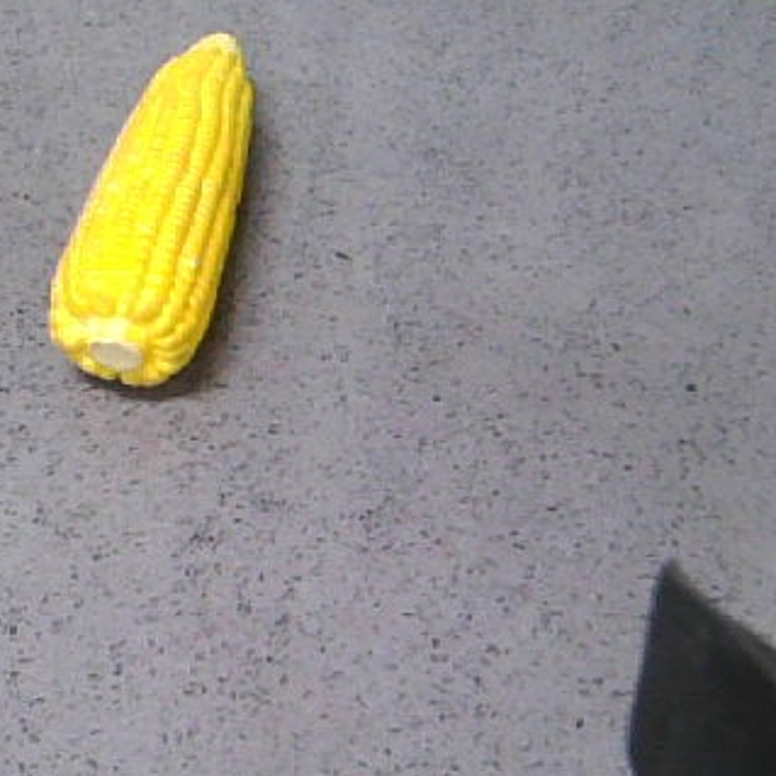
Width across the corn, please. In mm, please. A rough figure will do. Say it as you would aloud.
Forty-seven millimetres
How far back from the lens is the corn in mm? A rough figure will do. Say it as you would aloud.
Three hundred sixty-five millimetres
